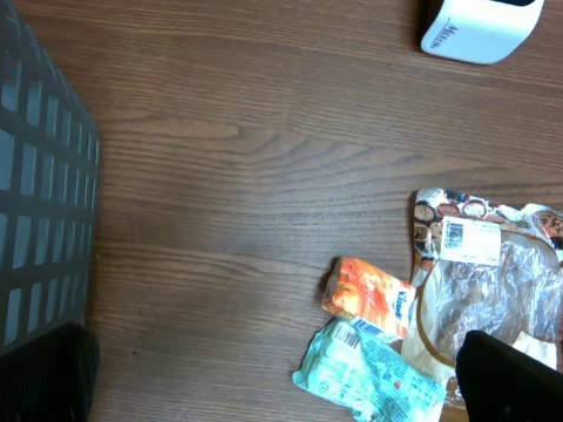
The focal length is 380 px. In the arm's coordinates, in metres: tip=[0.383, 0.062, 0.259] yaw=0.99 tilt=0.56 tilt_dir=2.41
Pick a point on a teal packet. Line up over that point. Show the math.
Teal packet: at (355, 373)
Spot straight below the gripper: (245, 274)
Gap right in the picture: about 0.099 m
Gap up in the picture: about -0.085 m
Picture right, in the arm's axes = (cos(yaw), sin(yaw)) = (cos(0.99), sin(0.99)) = (0.549, 0.836)
Picture up, in the arm's axes = (-sin(yaw), cos(yaw)) = (-0.836, 0.549)
Move = gap right * picture right + gap up * picture up = 0.099 * (0.549, 0.836) + (-0.085) * (-0.836, 0.549) = (0.125, 0.036) m
Target = tip + move = (0.383, 0.062) + (0.125, 0.036) = (0.508, 0.098) m
Distance to move = sqrt(0.125^2 + 0.036^2) = 0.130 m
Lined up to begin with (within 0.02 m)? 0.130 >= 0.02, so no
